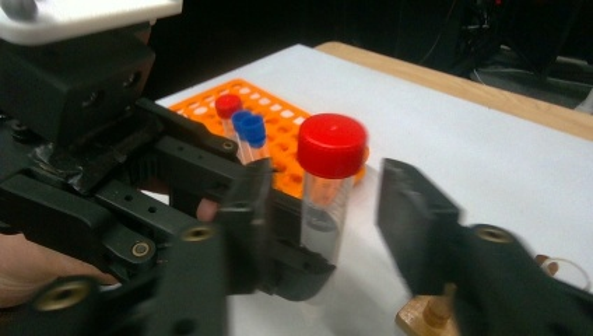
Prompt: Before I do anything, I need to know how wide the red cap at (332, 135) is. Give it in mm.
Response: 16 millimetres.

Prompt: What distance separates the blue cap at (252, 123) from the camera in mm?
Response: 208 millimetres.

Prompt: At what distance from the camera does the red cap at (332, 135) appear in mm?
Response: 70 millimetres.

